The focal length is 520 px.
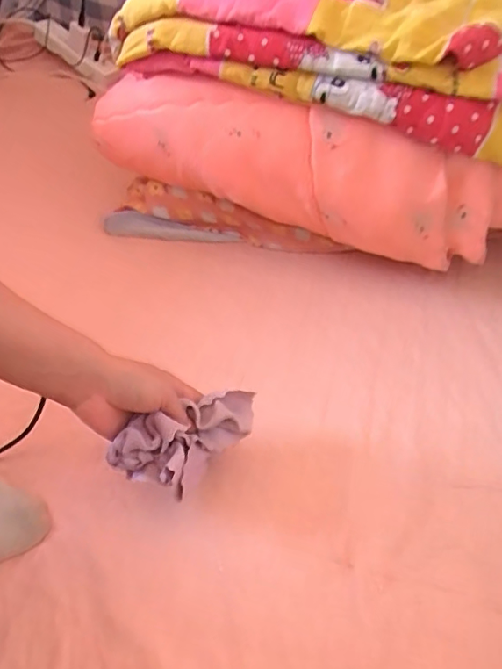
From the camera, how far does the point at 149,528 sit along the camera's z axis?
494 mm

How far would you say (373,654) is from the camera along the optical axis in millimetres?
424

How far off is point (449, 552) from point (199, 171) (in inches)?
19.50

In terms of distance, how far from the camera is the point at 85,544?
487mm

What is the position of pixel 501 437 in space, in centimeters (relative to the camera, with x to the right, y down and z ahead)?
(26.7, 11.0, 55.8)

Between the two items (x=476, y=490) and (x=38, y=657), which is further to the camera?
(x=476, y=490)

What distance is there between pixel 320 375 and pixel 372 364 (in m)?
0.061

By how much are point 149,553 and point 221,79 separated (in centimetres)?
48.9

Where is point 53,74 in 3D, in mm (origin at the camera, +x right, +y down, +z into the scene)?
(-408, -536, 1081)

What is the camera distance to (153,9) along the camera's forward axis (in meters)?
0.557

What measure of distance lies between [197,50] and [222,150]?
10.7cm

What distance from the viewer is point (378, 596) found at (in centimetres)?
45.3

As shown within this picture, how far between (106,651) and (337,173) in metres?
0.519

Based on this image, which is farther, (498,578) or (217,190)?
(217,190)

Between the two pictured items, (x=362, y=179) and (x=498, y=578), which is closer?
(x=498, y=578)

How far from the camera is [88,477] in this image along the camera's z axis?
52.6 centimetres

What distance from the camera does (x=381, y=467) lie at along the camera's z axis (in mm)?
537

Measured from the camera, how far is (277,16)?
514 mm

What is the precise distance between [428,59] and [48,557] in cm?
58.9

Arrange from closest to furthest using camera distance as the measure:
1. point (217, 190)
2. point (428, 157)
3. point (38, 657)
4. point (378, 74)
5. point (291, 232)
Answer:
point (38, 657) → point (378, 74) → point (428, 157) → point (217, 190) → point (291, 232)

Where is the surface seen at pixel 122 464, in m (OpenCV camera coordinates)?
(-0.114, 0.116, 0.465)

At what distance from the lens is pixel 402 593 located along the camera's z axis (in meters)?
0.454

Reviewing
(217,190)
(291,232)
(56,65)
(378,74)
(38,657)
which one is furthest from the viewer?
(56,65)
